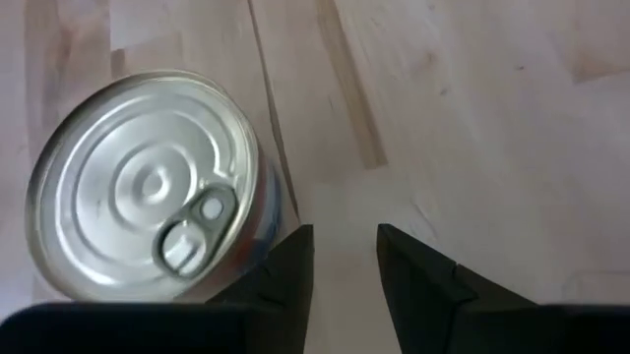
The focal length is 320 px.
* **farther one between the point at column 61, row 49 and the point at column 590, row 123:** the point at column 61, row 49
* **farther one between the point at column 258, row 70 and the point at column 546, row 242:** the point at column 258, row 70
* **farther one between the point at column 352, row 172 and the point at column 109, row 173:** the point at column 352, row 172
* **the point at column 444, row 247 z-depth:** 127 mm
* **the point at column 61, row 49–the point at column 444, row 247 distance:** 240 mm
